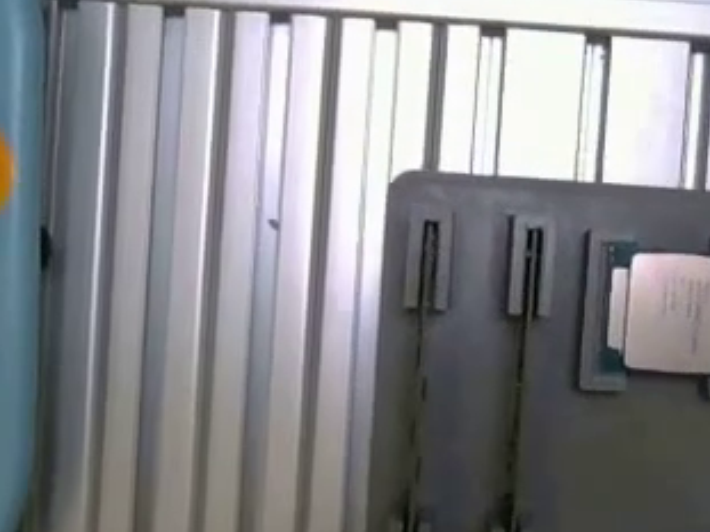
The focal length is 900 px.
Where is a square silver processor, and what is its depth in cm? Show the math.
Pixel: (681, 293)
Endpoints: (676, 373), (682, 255)
Size in pixels = √((682 − 676)² + (373 − 255)²) = 118 px
Physical size ≈ 4.2 cm
Distance from the camera = focal length × physical size ÷ size in pixels = 900 × 4.2 ÷ 118 = 32.0 cm
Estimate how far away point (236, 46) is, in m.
0.34
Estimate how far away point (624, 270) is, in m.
0.32
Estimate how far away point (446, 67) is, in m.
0.34
